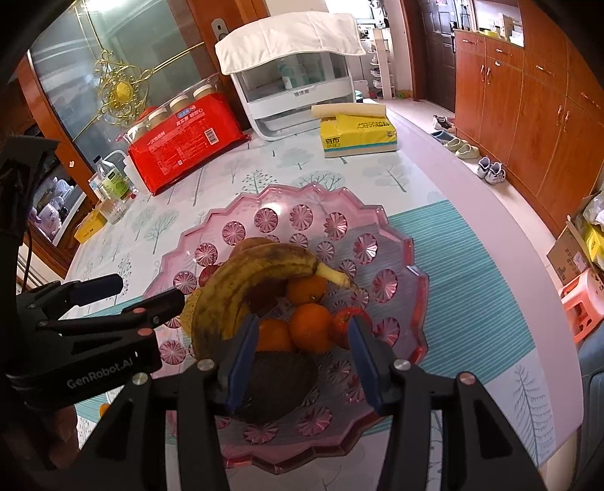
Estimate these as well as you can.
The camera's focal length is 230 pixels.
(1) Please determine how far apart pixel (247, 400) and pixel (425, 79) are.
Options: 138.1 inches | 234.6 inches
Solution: 138.1 inches
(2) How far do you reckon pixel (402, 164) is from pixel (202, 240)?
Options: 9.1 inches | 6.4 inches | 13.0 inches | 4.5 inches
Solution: 13.0 inches
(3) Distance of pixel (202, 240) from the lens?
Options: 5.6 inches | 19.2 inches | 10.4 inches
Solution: 10.4 inches
